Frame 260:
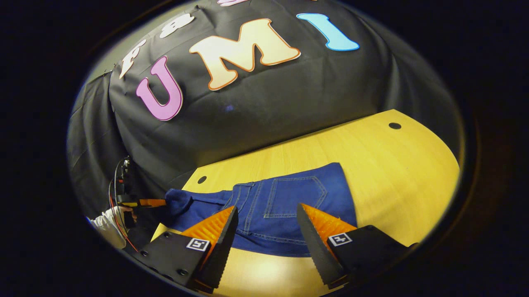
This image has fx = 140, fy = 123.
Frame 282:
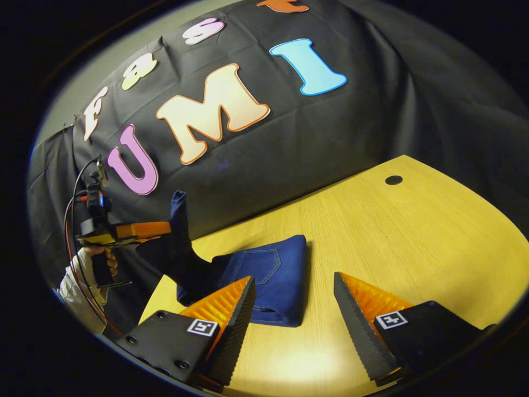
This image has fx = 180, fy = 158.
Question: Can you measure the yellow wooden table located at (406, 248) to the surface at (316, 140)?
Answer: approx. 451 millimeters

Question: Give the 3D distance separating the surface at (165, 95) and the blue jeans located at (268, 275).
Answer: approx. 779 millimeters

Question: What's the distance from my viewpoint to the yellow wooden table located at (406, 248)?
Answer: approx. 232 millimeters

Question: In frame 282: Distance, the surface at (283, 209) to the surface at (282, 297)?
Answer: approx. 394 millimeters

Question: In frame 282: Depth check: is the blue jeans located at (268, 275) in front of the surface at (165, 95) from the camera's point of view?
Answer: yes

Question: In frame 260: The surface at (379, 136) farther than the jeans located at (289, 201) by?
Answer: approx. 76 millimeters

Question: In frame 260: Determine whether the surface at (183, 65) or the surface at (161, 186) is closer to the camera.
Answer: the surface at (183, 65)

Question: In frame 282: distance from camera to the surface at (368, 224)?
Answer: approx. 344 millimeters

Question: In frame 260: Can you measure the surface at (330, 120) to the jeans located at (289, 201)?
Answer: approx. 404 millimeters

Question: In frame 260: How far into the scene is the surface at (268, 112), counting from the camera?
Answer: approx. 469 millimeters

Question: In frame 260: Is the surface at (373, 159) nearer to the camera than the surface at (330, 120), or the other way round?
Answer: the surface at (373, 159)

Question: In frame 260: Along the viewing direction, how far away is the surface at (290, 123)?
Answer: approx. 493 millimeters

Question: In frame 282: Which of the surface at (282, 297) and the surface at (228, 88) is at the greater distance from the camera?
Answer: the surface at (228, 88)

